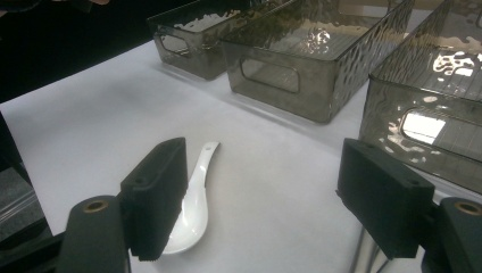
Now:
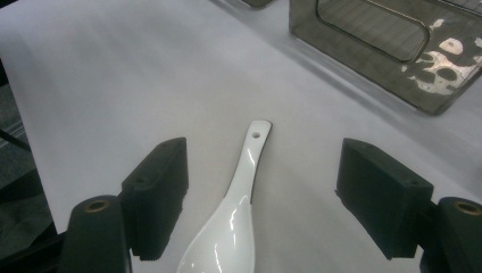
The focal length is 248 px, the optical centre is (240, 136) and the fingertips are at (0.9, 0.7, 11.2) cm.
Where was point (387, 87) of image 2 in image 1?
[294, 111]
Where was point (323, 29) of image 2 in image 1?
[250, 83]
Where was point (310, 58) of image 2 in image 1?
[246, 103]
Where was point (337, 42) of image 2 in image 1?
[259, 90]
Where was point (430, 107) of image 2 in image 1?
[322, 119]
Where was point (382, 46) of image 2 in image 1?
[282, 86]
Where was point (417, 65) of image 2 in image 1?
[302, 93]
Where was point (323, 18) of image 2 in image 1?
[248, 77]
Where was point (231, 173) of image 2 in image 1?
[191, 176]
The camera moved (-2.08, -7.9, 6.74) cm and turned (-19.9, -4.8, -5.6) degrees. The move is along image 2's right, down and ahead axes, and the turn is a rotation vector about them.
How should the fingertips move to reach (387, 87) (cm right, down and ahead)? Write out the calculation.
Same point in image 1: (294, 111)
Lens distortion: small
Corrected for the turn = (294, 111) rotated by (19.9, 4.8, 5.6) degrees = (330, 23)
Shift in y = 23 - 87 = -64 px
Pixels from centre = 23 - 136 = -113 px
Depth = (focal length * move down - pixels from centre * move ahead) / shift = (248 * (-7.9) - (-113) * 6.74) / (-64) = (-1959.2 - (-761.62)) / (-64) = -1197.58 / (-64) = 18.7 cm
Right of the camera = (x - centre x) * depth / focal length = (387 - 240) * 18.7 / 248 = 11.1 cm
Down from the camera = (y - centre y) * depth / focal length = (87 - 136) * 18.7 / 248 = -3.7 cm
From the fingertips = (right, down, depth) - fingertips = (11.1, -3.7, 18.7) - (0.9, 0.7, 11.2) = (10.2, -4.4, 7.5) cm
Is that point where the fingertips would close? no
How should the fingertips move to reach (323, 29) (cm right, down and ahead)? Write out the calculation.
Same point in image 1: (250, 83)
Lens distortion: small
Corrected for the turn = (250, 83) rotated by (19.9, 4.8, 5.6) degrees = (285, -17)
Shift in y = -17 - 29 = -46 px
Pixels from centre = -17 - 136 = -153 px
Depth = (focal length * move down - pixels from centre * move ahead) / shift = (248 * (-7.9) - (-153) * 6.74) / (-46) = (-1959.2 - (-1031.22)) / (-46) = -927.98 / (-46) = 20.2 cm
Right of the camera = (x - centre x) * depth / focal length = (323 - 240) * 20.2 / 248 = 6.8 cm
Down from the camera = (y - centre y) * depth / focal length = (29 - 136) * 20.2 / 248 = -8.7 cm
From the fingertips = (right, down, depth) - fingertips = (6.8, -8.7, 20.2) - (0.9, 0.7, 11.2) = (5.9, -9.4, 9.0) cm
Is that point where the fingertips would close? no
